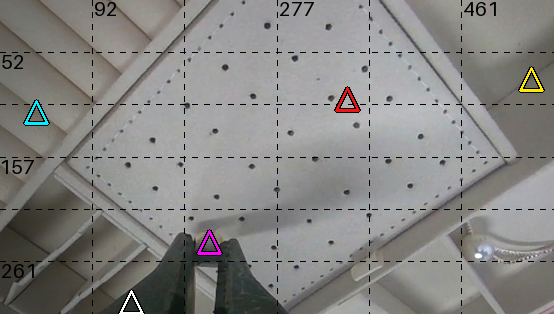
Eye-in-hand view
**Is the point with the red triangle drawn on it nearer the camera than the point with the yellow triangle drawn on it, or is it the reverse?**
the point with the red triangle drawn on it

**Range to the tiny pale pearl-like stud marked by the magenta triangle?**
~5.1 inches

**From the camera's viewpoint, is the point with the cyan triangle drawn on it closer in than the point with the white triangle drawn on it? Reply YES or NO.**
NO

